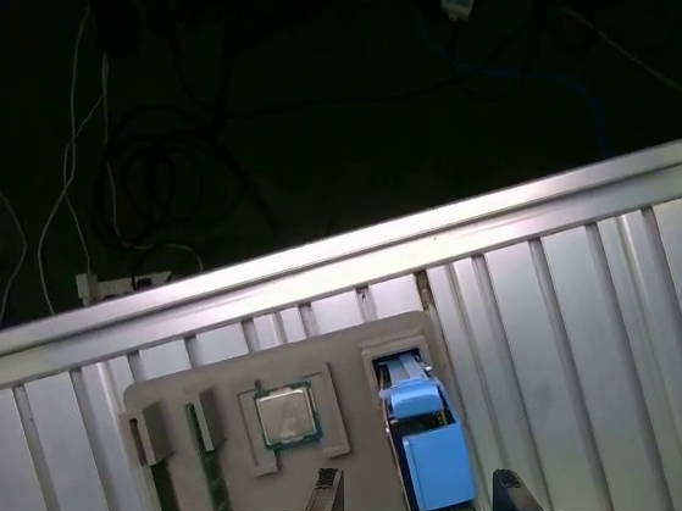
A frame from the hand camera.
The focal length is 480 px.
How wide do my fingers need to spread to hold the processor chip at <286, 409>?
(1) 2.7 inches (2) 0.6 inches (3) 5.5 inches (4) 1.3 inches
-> 4
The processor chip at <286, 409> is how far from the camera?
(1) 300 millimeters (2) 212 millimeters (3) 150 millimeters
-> 1
